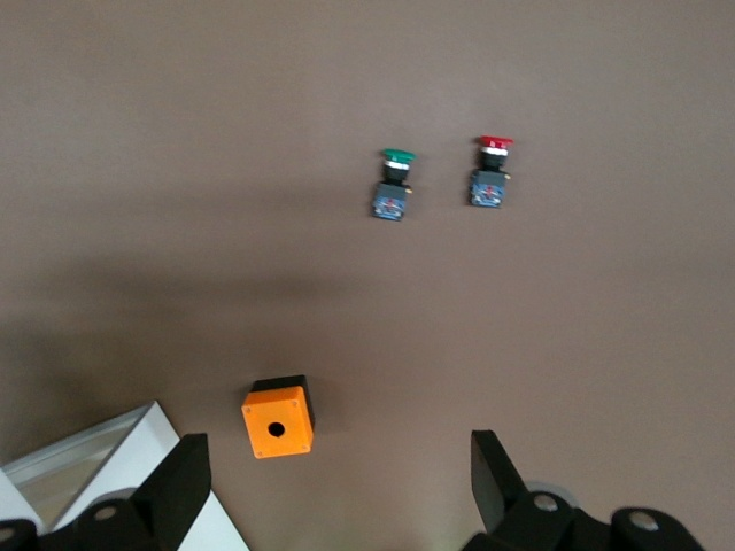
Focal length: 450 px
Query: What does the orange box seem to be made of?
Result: Plastic, by the look of it.
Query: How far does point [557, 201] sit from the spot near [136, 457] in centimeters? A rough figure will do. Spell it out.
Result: fifty-nine centimetres
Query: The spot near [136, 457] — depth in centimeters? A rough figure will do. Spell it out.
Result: fifty-three centimetres
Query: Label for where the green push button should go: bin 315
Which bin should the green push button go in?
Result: The green push button should go in bin 315.
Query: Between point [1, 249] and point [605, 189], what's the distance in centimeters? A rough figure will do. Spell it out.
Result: seventy-five centimetres
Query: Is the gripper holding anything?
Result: No, nothing is held.
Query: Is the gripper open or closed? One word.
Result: Open
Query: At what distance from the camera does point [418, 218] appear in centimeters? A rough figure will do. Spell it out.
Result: fifty-four centimetres
